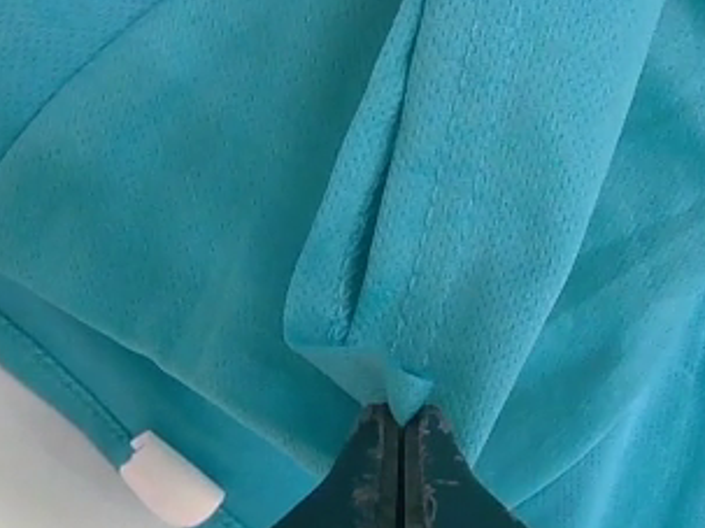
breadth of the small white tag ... 15mm
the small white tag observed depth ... 215mm
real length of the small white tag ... 25mm
